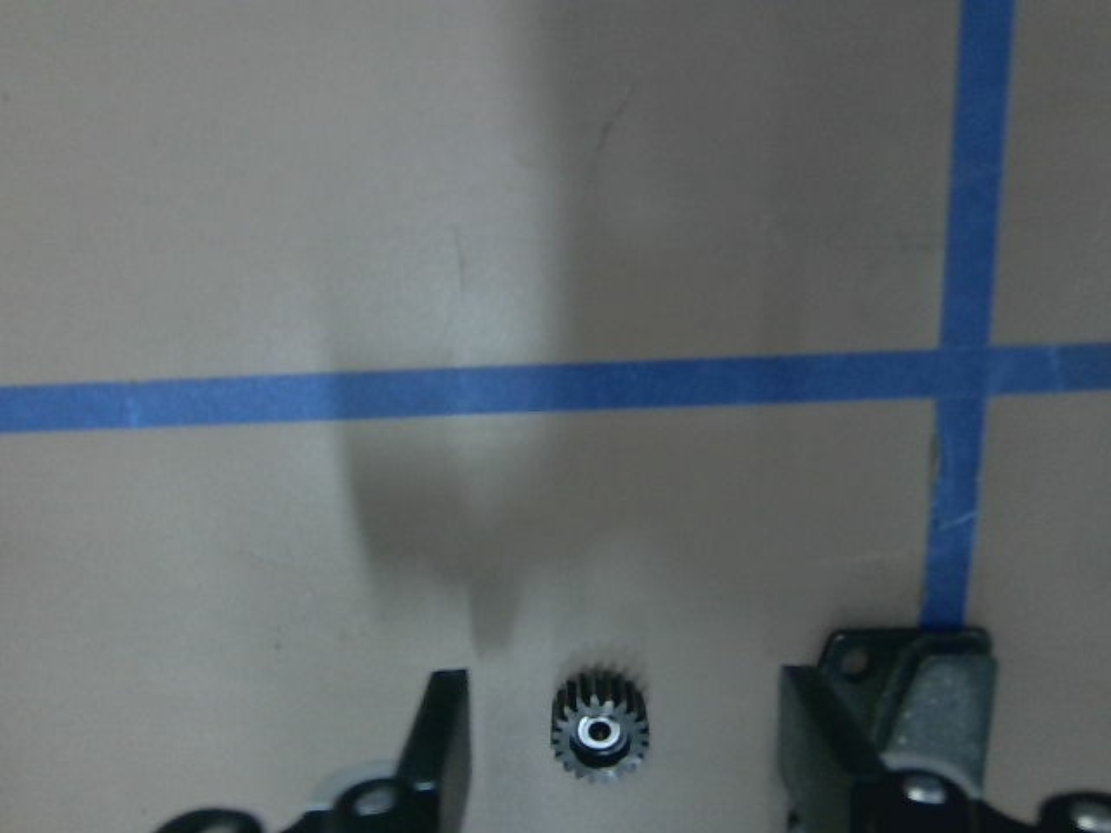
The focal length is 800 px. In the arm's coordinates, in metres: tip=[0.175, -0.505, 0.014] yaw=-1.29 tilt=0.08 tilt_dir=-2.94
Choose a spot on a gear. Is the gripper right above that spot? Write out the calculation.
Gear: at (599, 715)
Spot straight below the gripper: (617, 662)
Offset right in the picture: about -0.004 m
Offset up in the picture: about -0.010 m
Picture right, in the arm's axes = (cos(yaw), sin(yaw)) = (cos(-1.29), sin(-1.29)) = (0.277, -0.961)
Picture up, in the arm's axes = (-sin(yaw), cos(yaw)) = (0.961, 0.277)
Move = offset right * picture right + offset up * picture up = -0.004 * (0.277, -0.961) + (-0.010) * (0.961, 0.277) = (-0.011, 0.001) m
New position = tip + move = (0.175, -0.505) + (-0.011, 0.001) = (0.164, -0.504) m
Length of the move = sqrt((-0.011)^2 + 0.001^2) = 0.011 m
Lined up (within 0.02 m)? 0.011 < 0.02, so yes
